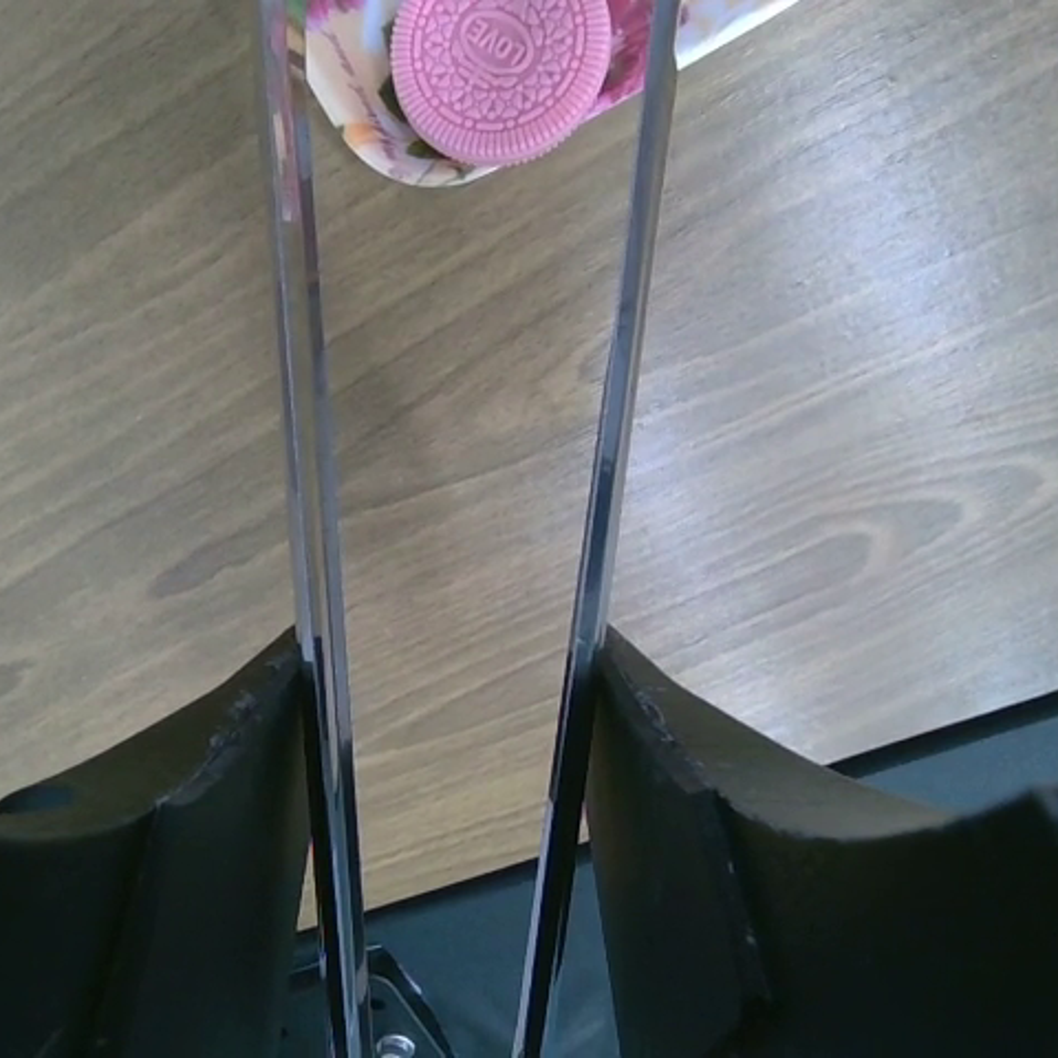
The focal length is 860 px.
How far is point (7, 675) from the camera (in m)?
0.263
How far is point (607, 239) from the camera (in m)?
0.201
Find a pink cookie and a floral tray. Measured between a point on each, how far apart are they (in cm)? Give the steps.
Pink cookie: at (499, 78), depth ≈ 17.0 cm
Floral tray: at (355, 60), depth ≈ 18.3 cm
Gap in the image plane ≈ 3.2 cm
Depth gap = 18.3 - 17.0 = 1.3 cm
Straight-line distance = √(gap in the image plane² + depth gap²) = √(3.2² + 1.3²) = 3.5 cm
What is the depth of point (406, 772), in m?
0.270
